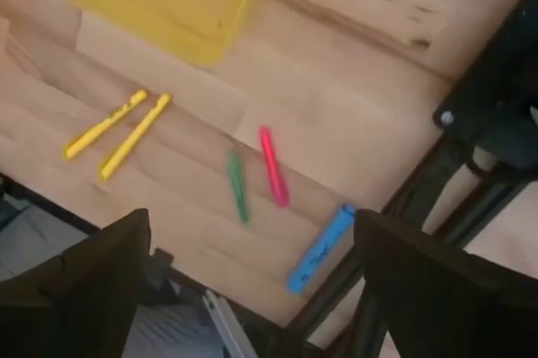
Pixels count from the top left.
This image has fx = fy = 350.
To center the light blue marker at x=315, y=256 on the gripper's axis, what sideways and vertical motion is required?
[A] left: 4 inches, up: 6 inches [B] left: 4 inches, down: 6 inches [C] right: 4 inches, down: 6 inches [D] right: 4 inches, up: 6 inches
[C]
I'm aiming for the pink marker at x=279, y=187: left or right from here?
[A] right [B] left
[A]
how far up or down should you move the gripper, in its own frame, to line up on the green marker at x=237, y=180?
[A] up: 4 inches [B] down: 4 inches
[B]
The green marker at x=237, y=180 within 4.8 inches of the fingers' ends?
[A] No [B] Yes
[A]
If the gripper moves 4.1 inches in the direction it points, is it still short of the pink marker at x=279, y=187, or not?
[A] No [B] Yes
[B]
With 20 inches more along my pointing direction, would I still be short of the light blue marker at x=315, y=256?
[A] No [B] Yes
[A]
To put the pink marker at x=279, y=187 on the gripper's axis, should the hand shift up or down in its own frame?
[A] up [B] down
[B]
